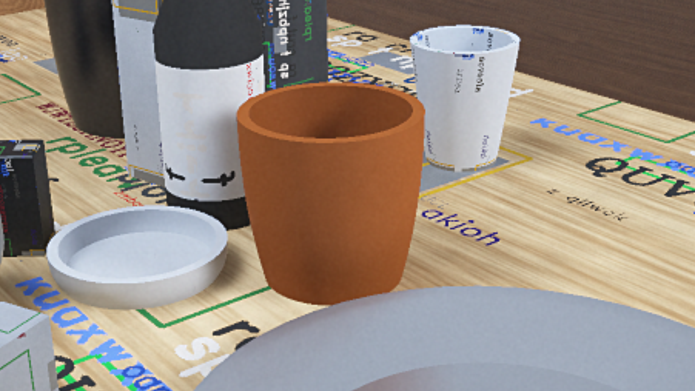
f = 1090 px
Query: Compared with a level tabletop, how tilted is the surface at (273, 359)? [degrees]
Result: 21°
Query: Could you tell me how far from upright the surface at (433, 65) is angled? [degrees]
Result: 7°
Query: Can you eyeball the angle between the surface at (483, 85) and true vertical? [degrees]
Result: 8°
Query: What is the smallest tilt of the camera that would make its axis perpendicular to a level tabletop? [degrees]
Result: 67°
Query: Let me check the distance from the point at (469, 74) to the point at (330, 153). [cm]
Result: 15.2 cm
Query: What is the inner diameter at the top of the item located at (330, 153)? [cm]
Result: 6.3 cm
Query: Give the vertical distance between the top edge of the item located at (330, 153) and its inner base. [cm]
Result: 6.4 cm
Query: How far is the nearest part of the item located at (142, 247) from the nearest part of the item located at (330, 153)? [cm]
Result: 1.2 cm
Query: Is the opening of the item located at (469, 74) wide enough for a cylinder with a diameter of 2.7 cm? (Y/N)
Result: Y
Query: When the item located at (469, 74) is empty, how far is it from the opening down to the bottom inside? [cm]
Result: 5.6 cm
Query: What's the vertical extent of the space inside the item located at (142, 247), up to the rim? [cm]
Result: 1.0 cm
